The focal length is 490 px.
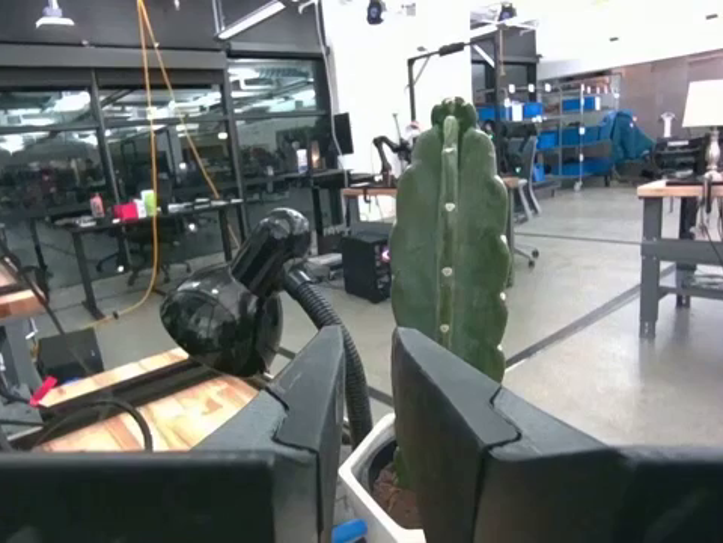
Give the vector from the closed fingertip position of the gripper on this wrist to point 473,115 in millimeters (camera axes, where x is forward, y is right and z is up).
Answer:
(165, 58, 104)

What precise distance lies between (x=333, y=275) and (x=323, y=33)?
2555 millimetres

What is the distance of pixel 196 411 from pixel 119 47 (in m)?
4.52

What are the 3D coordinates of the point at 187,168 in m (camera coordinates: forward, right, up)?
(4.606, -1.677, 0.993)

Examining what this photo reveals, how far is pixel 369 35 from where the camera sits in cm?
454.2

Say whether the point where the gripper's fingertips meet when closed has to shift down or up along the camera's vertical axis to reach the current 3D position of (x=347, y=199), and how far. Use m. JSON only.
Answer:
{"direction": "up", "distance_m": 0.649}

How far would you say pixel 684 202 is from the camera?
9.499ft

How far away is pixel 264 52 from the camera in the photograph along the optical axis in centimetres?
487.1

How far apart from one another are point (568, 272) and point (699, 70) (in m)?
2.60

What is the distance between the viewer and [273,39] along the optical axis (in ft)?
16.08

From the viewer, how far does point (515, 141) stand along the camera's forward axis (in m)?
4.16

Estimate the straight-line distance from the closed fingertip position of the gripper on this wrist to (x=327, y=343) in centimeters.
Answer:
1.9

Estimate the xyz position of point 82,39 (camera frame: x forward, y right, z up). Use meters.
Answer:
(3.999, -2.391, 1.980)

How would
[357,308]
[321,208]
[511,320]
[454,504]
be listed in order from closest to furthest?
[454,504] < [511,320] < [357,308] < [321,208]

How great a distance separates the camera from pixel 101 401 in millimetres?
702

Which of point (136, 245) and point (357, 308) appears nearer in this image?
point (357, 308)

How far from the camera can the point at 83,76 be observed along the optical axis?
4136 millimetres

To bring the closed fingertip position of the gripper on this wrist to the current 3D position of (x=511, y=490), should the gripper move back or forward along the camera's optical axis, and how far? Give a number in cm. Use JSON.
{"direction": "back", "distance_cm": 5.6}

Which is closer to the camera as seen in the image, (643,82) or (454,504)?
(454,504)

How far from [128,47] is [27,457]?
5072 mm

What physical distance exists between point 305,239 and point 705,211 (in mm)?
2664

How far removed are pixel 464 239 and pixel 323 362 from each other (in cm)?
19.4

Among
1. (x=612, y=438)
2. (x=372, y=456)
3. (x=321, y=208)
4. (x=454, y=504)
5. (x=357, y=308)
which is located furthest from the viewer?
(x=321, y=208)

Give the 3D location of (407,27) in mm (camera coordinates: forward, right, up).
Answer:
(4348, 399, 2153)

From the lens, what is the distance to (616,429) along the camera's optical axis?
1.97 m

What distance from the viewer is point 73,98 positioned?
4163 mm

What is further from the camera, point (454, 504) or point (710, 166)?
point (710, 166)
